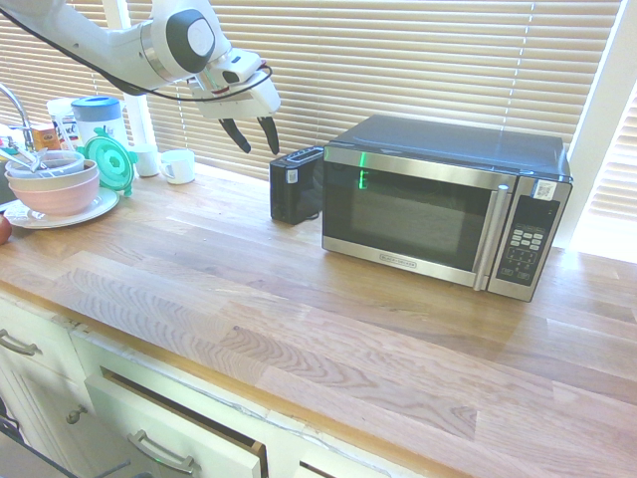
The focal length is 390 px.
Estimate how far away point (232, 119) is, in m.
0.83
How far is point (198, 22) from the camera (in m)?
0.60
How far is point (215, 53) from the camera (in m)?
0.67
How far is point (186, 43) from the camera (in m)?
0.58
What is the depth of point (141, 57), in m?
0.59
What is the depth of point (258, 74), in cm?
69.9
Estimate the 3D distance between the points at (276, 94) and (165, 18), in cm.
21.8
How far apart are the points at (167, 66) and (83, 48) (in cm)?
11.3
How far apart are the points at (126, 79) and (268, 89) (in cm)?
23.1
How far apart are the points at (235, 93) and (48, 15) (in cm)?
33.0
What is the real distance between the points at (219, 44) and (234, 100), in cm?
10.3
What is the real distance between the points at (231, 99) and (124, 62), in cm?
19.8
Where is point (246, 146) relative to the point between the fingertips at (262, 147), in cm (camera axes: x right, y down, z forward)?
-3.7, -0.5, 1.3
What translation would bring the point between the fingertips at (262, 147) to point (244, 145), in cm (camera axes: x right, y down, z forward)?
-4.1, -0.6, 0.8
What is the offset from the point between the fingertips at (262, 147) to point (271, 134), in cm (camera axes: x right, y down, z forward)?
2.7, -1.1, -6.4
